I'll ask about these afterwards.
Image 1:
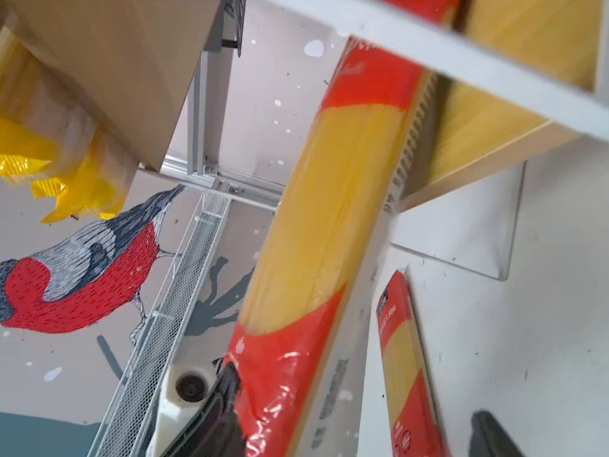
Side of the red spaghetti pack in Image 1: right.
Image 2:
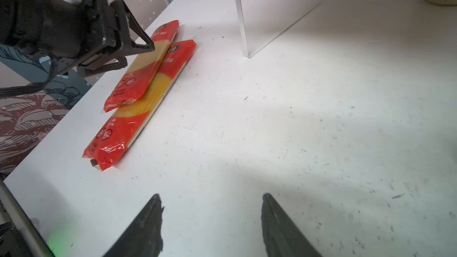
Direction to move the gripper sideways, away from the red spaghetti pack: right.
